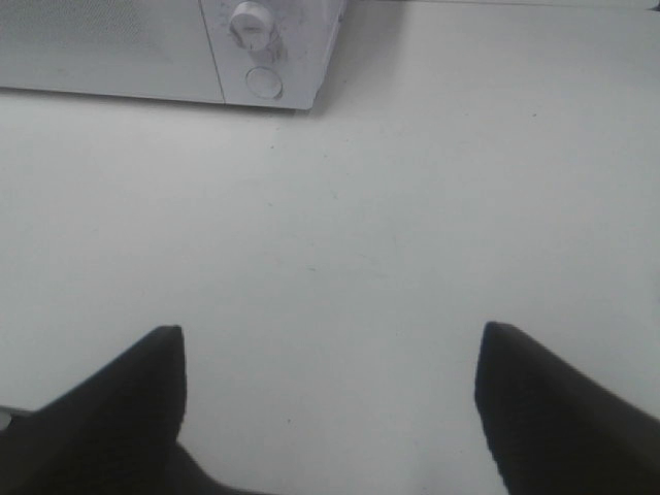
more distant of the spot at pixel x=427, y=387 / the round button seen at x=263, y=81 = The round button seen at x=263, y=81.
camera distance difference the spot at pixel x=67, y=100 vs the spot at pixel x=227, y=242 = 13.8 cm.
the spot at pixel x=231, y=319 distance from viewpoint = 38.7 cm.
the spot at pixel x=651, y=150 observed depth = 47.7 cm.
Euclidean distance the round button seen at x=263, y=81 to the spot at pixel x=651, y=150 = 36.6 cm.
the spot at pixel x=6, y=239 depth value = 45.4 cm.
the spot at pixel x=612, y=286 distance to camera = 38.7 cm.
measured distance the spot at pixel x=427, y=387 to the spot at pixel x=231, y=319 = 15.0 cm.
